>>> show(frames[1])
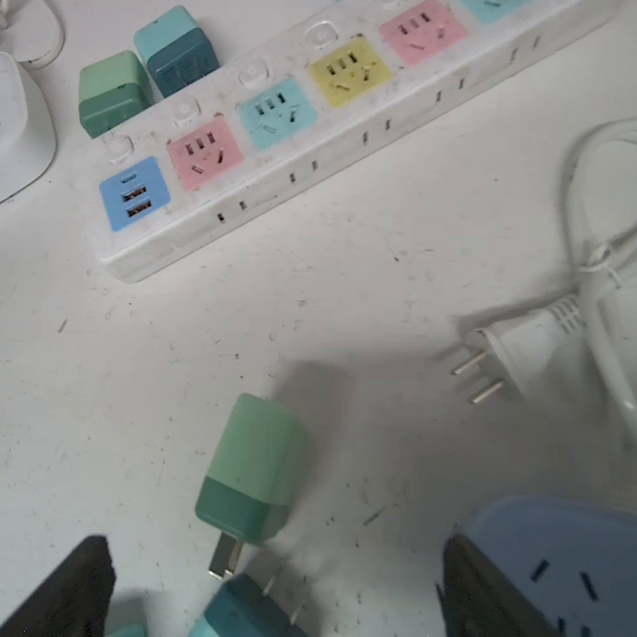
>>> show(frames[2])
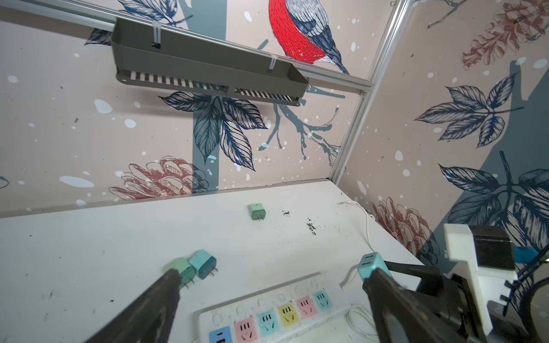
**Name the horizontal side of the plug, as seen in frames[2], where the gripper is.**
left

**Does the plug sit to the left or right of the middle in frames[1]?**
right

